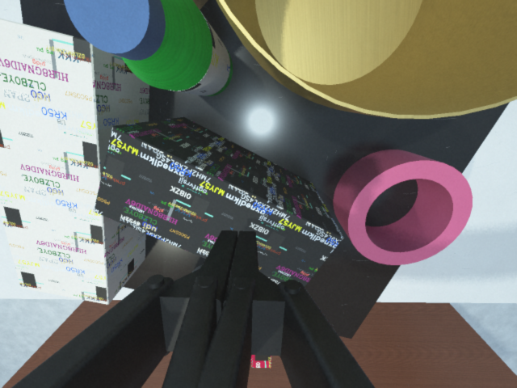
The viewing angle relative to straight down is 22 deg.
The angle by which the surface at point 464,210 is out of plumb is 90 deg.
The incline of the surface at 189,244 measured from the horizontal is 0 deg.
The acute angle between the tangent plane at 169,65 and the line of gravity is 23 deg.
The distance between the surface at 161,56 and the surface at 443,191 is 0.24 m.
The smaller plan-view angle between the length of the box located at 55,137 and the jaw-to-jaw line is 79 deg.
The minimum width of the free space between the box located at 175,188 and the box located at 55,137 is 0.02 m.
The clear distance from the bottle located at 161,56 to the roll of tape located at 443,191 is 0.15 m.
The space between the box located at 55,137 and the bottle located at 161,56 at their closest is 0.03 m.
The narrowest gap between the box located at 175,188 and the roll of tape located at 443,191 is 0.03 m.
